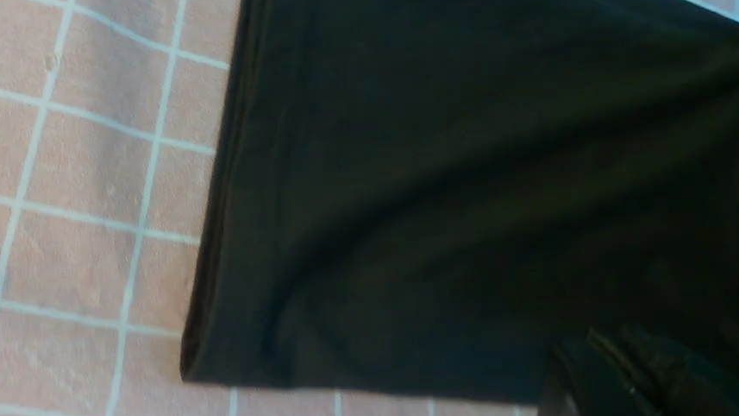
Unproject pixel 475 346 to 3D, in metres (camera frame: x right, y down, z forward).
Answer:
(0.047, 0.062, 0.353)

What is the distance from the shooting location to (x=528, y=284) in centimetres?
37.7

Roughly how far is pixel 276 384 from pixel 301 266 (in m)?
0.049

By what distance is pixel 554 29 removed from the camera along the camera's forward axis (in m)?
0.414

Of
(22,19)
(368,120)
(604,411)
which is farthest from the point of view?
(368,120)

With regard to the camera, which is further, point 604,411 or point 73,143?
point 73,143

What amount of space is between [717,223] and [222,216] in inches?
11.11

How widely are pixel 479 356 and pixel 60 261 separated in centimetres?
18.4

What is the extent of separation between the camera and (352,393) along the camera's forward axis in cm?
33.8

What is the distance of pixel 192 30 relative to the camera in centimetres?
33.0

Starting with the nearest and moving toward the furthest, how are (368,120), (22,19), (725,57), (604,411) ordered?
1. (604,411)
2. (22,19)
3. (368,120)
4. (725,57)

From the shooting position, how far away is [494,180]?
380mm

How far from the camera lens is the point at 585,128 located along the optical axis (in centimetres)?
41.1

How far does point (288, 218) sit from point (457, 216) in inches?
3.29

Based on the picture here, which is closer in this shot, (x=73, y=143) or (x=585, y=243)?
(x=73, y=143)

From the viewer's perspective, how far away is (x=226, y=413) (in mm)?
311

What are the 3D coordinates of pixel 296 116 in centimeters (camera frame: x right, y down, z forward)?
(-3.2, -4.0, 34.1)

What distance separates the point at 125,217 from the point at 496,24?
0.210 m

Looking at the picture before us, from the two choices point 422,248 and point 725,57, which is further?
point 725,57

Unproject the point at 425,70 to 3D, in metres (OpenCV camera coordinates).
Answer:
(0.027, -0.066, 0.375)

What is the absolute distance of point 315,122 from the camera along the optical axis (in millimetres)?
344

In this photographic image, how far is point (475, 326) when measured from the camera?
1.165 ft

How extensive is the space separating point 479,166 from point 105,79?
17.7 cm
